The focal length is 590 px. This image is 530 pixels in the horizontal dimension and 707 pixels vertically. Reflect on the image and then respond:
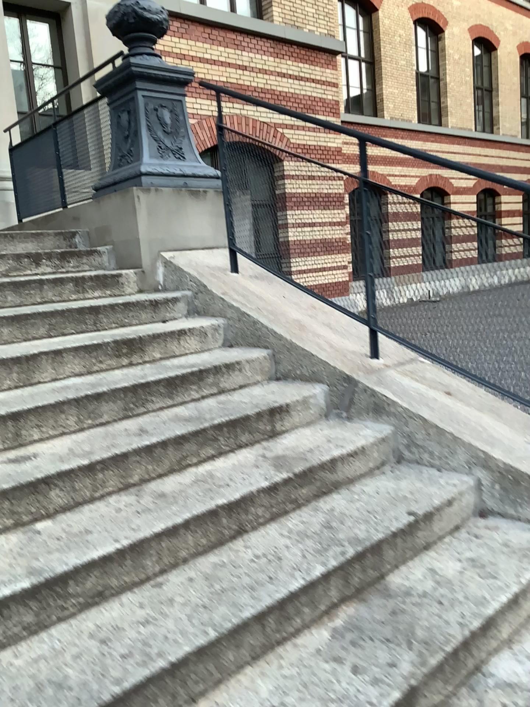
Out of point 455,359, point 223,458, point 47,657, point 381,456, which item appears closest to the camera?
point 47,657

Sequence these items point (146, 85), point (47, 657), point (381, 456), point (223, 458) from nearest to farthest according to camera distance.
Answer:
1. point (47, 657)
2. point (223, 458)
3. point (381, 456)
4. point (146, 85)

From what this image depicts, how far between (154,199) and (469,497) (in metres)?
2.38

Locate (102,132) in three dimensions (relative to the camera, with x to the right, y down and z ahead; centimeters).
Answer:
(-122, -160, 441)

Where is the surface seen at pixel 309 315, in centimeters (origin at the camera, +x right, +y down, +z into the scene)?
(23, -16, 299)

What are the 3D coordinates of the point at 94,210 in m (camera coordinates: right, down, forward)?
(-1.07, -0.86, 3.69)

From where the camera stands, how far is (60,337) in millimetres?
2623

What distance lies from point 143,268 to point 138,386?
114 cm

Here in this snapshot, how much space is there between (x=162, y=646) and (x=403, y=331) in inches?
66.3

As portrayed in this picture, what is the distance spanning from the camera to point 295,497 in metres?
2.01

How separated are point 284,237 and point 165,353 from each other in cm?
87

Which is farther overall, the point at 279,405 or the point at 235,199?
the point at 235,199

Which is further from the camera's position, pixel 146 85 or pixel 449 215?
pixel 146 85

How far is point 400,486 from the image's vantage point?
6.95ft

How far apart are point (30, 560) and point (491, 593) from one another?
1278 mm

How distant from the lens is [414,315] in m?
2.55

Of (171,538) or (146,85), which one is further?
(146,85)

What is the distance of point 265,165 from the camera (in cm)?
307

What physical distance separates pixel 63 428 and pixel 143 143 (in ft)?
6.94

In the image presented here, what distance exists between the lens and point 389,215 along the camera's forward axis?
2537 millimetres

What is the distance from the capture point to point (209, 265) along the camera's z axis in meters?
3.35

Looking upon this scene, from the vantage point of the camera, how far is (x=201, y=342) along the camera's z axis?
9.30ft

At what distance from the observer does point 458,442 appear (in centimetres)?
222
